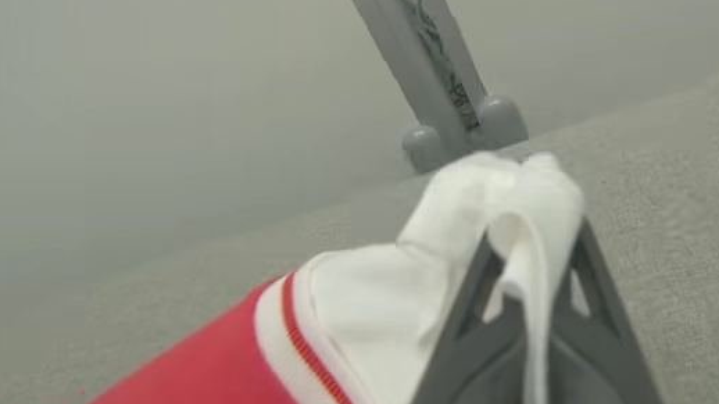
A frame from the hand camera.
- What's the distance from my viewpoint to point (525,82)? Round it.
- 0.60 meters.
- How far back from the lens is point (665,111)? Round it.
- That's 0.30 meters.
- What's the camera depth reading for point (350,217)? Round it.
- Approximately 0.36 meters.
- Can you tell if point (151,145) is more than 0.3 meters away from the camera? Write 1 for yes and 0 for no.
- 1
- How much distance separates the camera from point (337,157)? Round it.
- About 0.66 meters.
